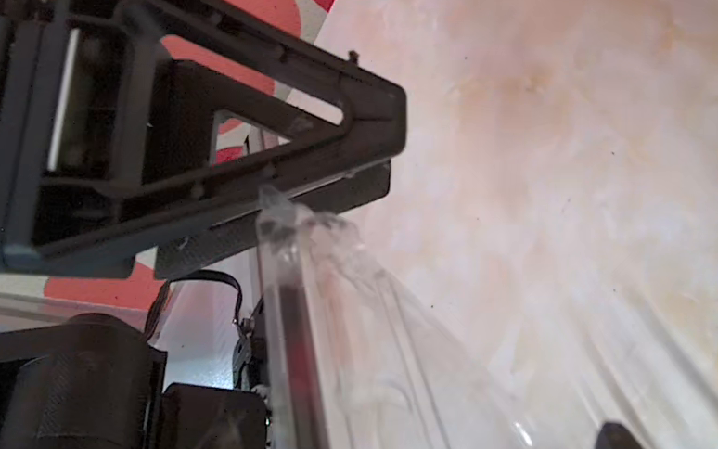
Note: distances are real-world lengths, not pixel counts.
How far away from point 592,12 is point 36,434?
26.5 centimetres

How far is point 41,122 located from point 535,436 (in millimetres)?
166

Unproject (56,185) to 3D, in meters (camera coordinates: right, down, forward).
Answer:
(-0.069, -0.010, 0.150)

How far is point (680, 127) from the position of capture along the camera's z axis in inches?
7.07

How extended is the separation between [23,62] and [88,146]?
0.078 ft

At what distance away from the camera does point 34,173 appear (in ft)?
0.490

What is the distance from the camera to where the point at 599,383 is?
0.190 m

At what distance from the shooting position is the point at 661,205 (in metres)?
0.181

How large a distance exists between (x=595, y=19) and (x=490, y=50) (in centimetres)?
6.2

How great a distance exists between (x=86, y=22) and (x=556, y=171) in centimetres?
15.8

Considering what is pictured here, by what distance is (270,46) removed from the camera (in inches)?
6.33

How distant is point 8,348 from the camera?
291 mm

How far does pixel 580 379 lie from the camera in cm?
19.6

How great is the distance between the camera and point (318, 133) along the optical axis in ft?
0.524

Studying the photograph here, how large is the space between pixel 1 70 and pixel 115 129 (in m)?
0.029

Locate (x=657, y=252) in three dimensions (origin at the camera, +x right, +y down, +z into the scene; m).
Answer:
(0.087, 0.007, 0.179)

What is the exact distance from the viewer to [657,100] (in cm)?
18.8

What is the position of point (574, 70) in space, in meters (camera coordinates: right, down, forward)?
(0.082, -0.055, 0.224)
